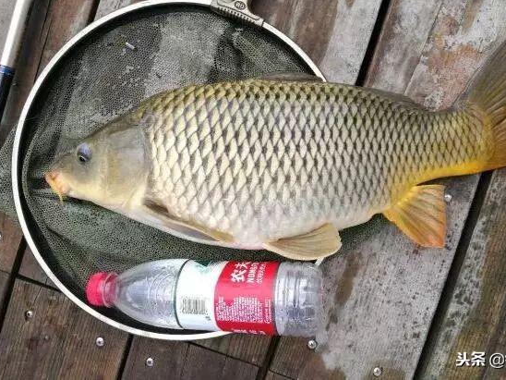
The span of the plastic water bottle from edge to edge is 64 mm.
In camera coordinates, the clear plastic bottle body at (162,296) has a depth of 763 mm.
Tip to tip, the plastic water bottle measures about 227 mm.
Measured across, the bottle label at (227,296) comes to 64 mm.
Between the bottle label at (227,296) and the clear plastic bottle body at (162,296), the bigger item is the clear plastic bottle body.
